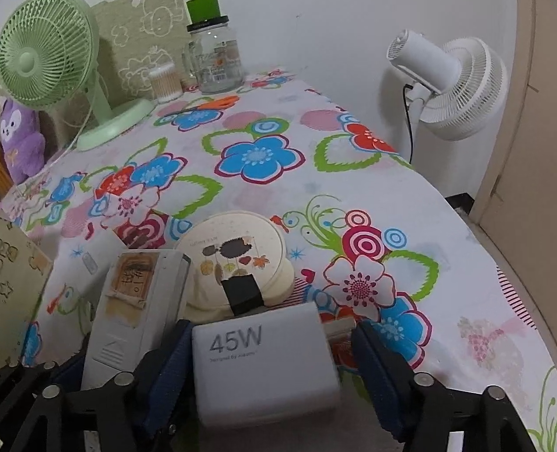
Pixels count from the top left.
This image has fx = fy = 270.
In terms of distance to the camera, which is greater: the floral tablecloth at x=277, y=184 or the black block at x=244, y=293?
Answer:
floral tablecloth
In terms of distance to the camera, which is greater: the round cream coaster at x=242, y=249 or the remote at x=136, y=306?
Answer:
round cream coaster
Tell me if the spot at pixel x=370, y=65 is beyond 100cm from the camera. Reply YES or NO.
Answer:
NO
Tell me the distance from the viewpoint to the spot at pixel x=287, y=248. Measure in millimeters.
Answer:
166
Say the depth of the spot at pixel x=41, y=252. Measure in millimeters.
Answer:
176
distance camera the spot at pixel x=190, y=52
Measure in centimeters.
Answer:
38.5
